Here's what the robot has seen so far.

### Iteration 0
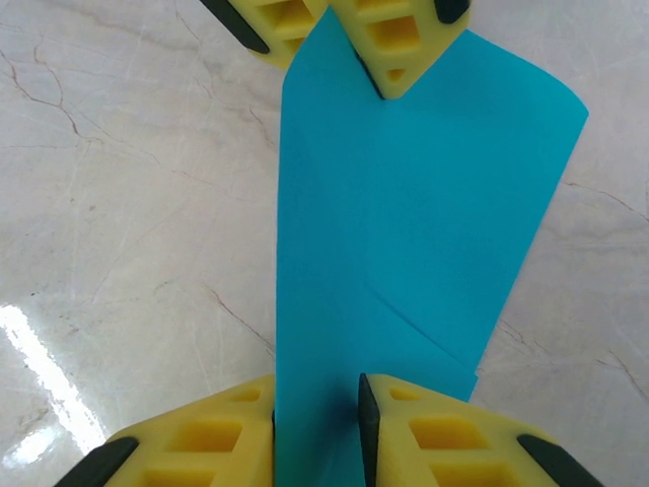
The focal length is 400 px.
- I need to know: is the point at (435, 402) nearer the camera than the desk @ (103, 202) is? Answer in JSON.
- {"result": true}

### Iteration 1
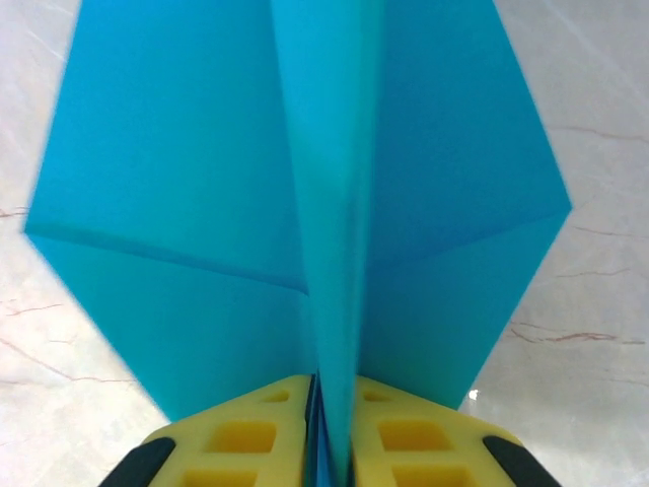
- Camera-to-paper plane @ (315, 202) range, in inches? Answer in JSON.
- {"result_in": 3.4}
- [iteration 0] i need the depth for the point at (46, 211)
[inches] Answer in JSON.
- {"result_in": 4.7}
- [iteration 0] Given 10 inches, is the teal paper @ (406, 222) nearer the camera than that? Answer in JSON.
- {"result": true}
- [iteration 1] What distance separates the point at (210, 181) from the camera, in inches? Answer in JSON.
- {"result_in": 3.6}
